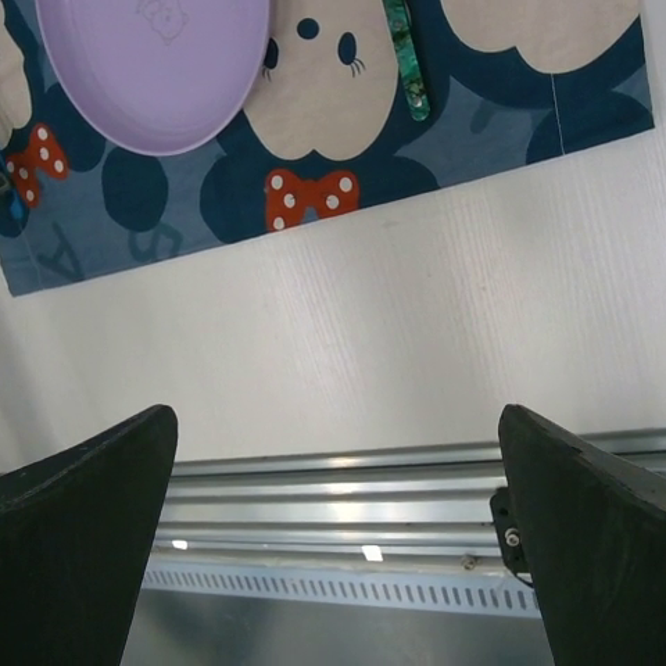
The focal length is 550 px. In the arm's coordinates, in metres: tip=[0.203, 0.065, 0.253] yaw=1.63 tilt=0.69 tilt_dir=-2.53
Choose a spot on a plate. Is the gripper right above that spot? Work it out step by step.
Plate: pixel (160, 72)
Where the gripper would land: (484, 268)
Error right in the image: about -0.250 m
Error up in the image: about 0.131 m
Image right, in the arm's axes = (cos(yaw), sin(yaw)) = (cos(1.63), sin(1.63)) = (-0.059, 0.998)
Image up, in the arm's axes = (-sin(yaw), cos(yaw)) = (-0.998, -0.059)
Move = error right * image right + error up * image up = -0.250 * (-0.059, 0.998) + 0.131 * (-0.998, -0.059) = (-0.116, -0.257) m
New position = tip + move = (0.203, 0.065) + (-0.116, -0.257) = (0.087, -0.192) m
Length of the move = sqrt((-0.116)^2 + (-0.257)^2) = 0.282 m
Lined up (within 0.02 m)? 0.282 >= 0.02, so no
